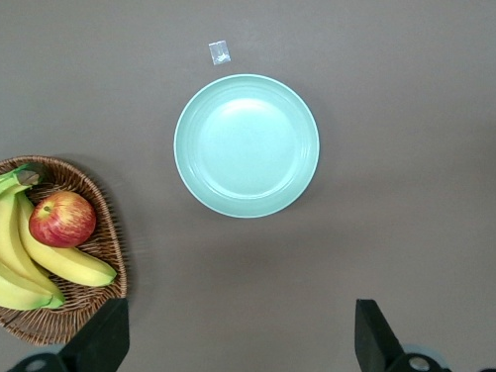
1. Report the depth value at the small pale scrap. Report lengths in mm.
roughly 532 millimeters
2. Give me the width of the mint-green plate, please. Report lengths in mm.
roughly 196 millimeters
